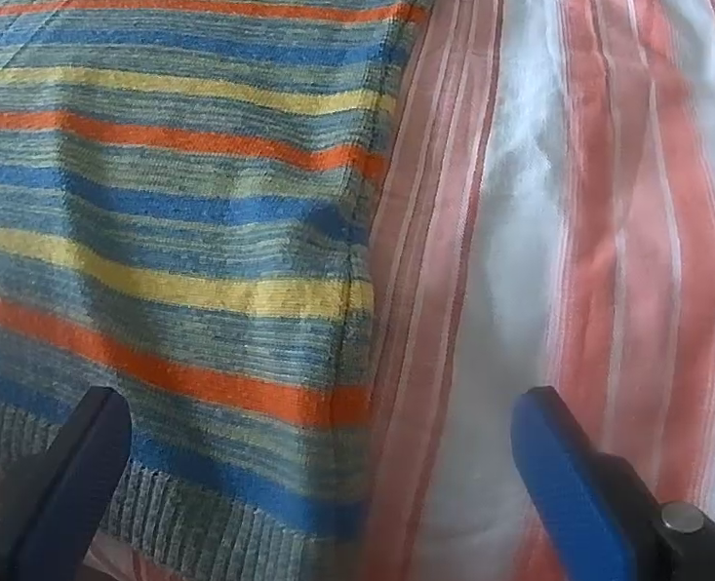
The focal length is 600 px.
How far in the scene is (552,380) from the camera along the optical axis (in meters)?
0.154

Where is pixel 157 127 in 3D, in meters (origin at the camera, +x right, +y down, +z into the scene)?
(-0.072, -0.059, 0.202)

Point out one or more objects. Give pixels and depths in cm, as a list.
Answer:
- striped knit sweater (113,151): 19.8 cm

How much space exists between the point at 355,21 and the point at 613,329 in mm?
156

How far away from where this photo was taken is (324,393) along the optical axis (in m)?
0.153

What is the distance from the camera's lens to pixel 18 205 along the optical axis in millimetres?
189

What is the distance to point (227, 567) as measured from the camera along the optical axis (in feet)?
0.488

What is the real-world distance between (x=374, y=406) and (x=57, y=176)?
135mm

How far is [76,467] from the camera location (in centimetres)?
8.4

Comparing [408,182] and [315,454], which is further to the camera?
[408,182]

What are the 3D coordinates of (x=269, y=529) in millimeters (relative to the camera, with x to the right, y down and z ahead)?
(-22, 63, 147)

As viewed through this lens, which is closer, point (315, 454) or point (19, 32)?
point (315, 454)

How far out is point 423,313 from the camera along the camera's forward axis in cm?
16.4

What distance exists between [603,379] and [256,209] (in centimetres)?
11.4

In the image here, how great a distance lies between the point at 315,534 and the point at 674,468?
9.7 centimetres

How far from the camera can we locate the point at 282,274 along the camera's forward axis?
6.65 inches

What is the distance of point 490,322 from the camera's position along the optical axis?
0.530ft

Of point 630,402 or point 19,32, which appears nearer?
point 630,402
